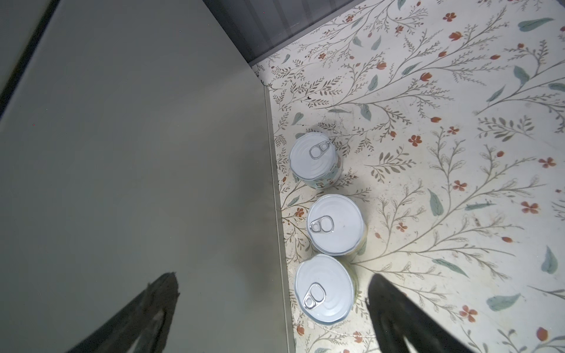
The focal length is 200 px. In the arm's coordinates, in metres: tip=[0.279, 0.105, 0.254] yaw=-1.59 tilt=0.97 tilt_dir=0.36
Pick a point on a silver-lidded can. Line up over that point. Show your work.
Silver-lidded can: pixel (315, 159)
Going straight down, the gripper lands at: (341, 270)
Gap right in the image ≈ -0.018 m
Gap up in the image ≈ 0.146 m
Image right, in the arm's axes = (cos(yaw), sin(yaw)) = (cos(-1.59), sin(-1.59)) = (-0.019, -1.000)
Image up, in the arm's axes = (-sin(yaw), cos(yaw)) = (1.000, -0.019)
Move = gap right * image right + gap up * image up = -0.018 * (-0.019, -1.000) + 0.146 * (1.000, -0.019) = (0.146, 0.015) m
Goal = tip + move = (0.279, 0.105) + (0.146, 0.015) = (0.425, 0.120) m
Distance to move = sqrt(0.146^2 + 0.015^2) = 0.147 m
Lined up to begin with (within 0.02 m)? 0.147 >= 0.02, so no
